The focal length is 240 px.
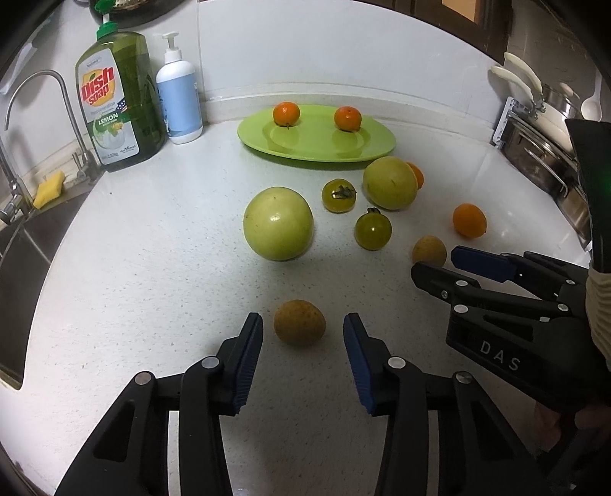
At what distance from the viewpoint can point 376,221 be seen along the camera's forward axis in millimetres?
166

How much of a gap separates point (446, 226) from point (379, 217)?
97 mm

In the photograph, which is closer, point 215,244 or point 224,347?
point 224,347

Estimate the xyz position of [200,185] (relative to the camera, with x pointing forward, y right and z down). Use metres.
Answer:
(0.229, -0.111, -0.080)

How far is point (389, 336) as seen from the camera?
0.137 metres

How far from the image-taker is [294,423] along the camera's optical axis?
10.5 centimetres

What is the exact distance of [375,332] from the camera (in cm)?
13.9

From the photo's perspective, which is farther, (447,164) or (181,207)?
(447,164)

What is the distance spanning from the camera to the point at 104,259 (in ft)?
0.538

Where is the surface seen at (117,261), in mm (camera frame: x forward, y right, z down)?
(164, -168, 2)

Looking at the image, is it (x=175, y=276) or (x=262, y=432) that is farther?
(x=175, y=276)

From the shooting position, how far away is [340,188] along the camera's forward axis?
0.614 ft

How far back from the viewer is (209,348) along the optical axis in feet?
0.421

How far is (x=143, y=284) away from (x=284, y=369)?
0.125m

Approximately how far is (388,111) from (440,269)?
0.413 metres

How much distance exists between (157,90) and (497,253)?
50.3cm

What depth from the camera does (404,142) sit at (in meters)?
0.329
